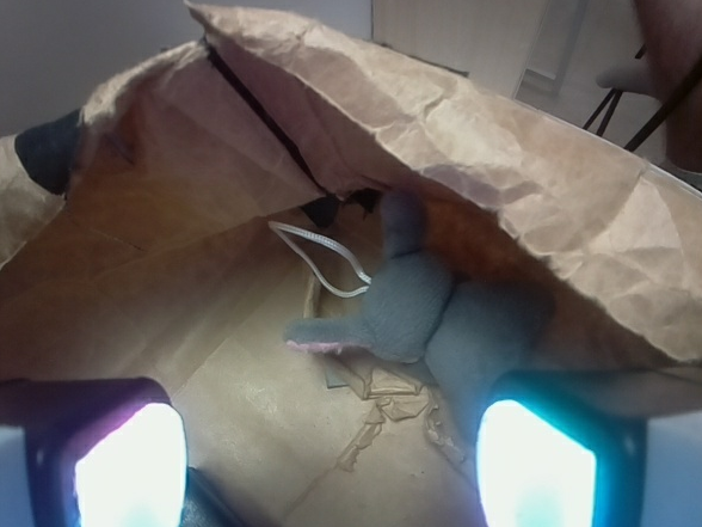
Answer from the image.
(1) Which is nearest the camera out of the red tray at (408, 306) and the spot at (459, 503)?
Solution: not found
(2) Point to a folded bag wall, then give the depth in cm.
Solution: (498, 145), 6.0 centimetres
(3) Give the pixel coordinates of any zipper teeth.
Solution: zipper teeth not found
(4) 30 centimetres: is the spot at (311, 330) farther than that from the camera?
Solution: no
